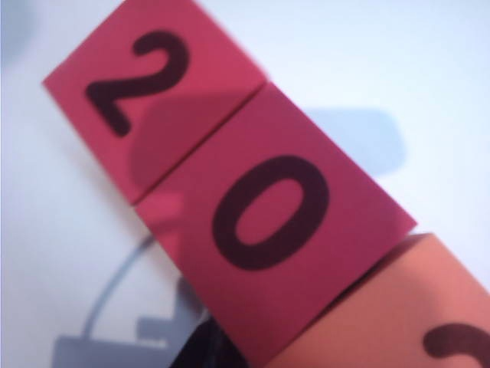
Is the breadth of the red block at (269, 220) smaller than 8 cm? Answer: yes
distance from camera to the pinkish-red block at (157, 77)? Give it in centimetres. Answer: 10 cm
